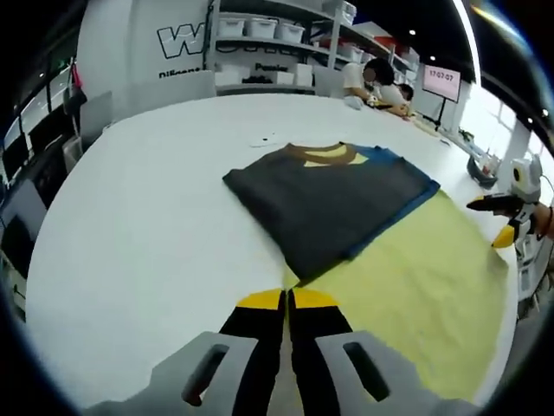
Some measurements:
A straight line from the spot at pixel (x=391, y=98) to the broad white table at (x=157, y=217) would be 1936 mm long.
The distance from the camera to the spot at pixel (x=391, y=98) is 1282 mm.
In camera coordinates, the spot at pixel (x=145, y=185) has a depth of 199 mm.
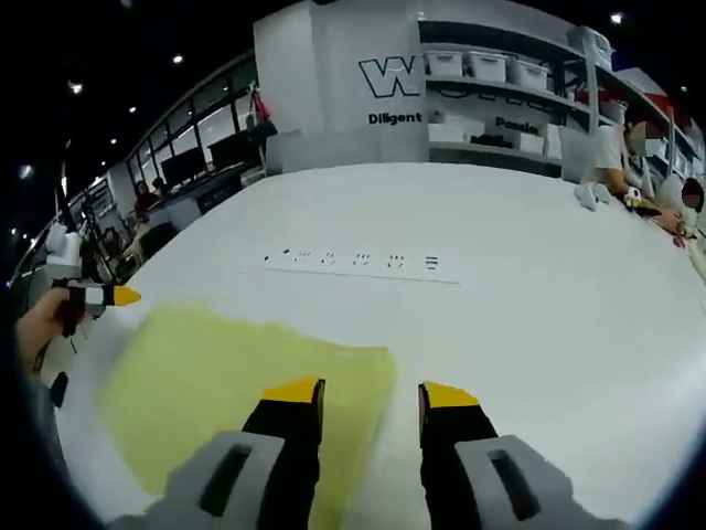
A straight line from the table at (x=519, y=297) to the spot at pixel (x=456, y=380) would be 118 mm long.
The distance from the camera to the table at (x=519, y=297) is 202 mm.
In camera coordinates, the spot at pixel (x=270, y=370) has a depth of 171 mm.
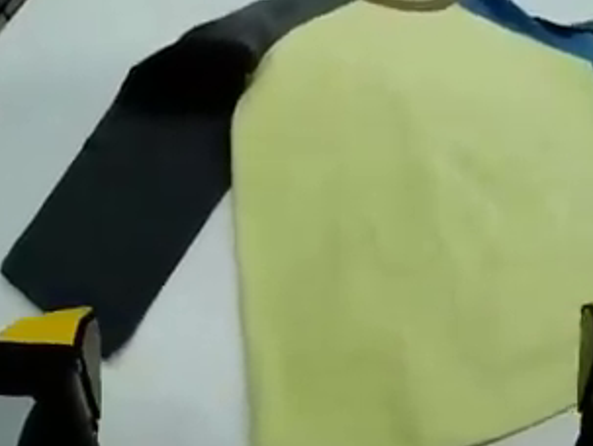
A straight line from the spot at pixel (x=310, y=151) to the blue sleeve at (x=584, y=42) would be 366 mm long.
The distance from the camera to the blue sleeve at (x=584, y=42) is 356 mm.
In camera coordinates, the spot at pixel (x=269, y=247) has a depth of 217 mm.
